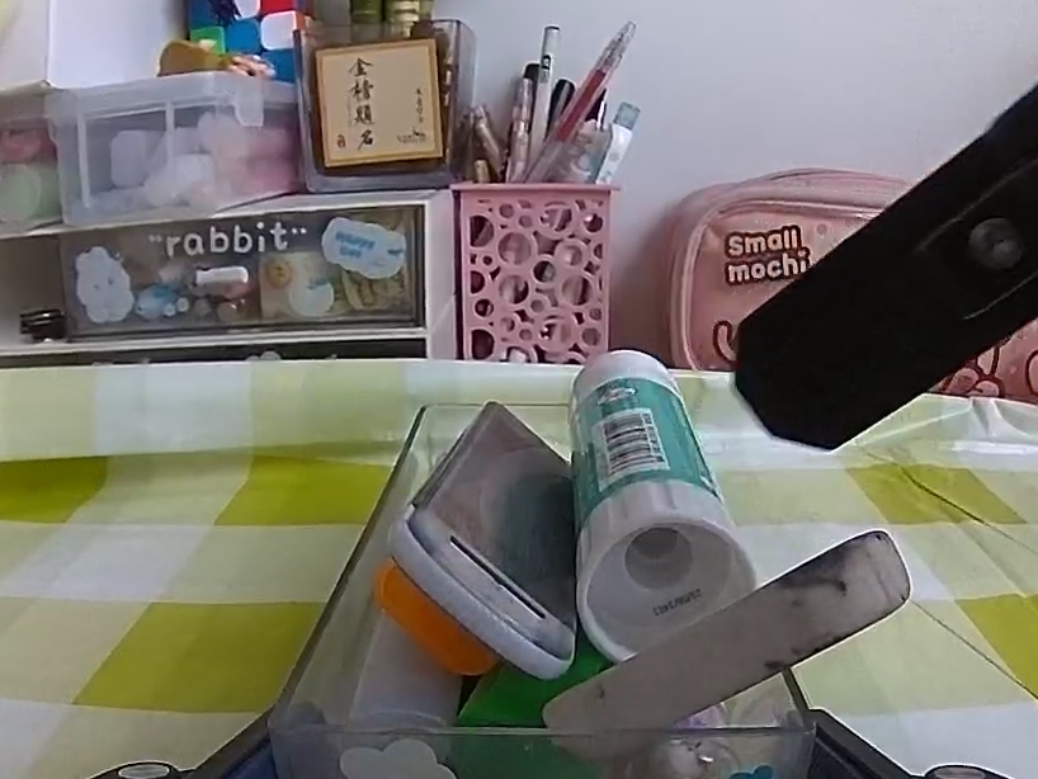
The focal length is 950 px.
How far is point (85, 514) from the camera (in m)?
0.299
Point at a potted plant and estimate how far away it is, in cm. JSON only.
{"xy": [396, 15], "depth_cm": 39.1}
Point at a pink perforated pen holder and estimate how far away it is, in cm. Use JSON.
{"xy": [536, 272], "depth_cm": 42.6}
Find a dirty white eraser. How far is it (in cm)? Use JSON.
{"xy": [739, 646], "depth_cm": 11.3}
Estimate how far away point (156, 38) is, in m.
0.352
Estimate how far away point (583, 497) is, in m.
0.171
